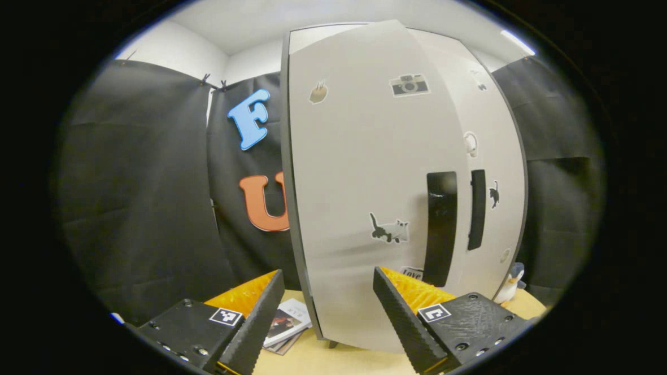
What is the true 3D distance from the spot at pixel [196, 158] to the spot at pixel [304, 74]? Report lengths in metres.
~0.757 metres
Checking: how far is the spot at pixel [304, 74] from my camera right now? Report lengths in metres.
~0.273 metres
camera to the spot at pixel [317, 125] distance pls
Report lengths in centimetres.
~27.3 centimetres
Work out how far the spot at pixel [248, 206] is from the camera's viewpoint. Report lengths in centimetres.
~84.5 centimetres
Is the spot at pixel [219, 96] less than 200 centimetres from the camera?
yes
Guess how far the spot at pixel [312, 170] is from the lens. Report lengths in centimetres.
~28.1 centimetres
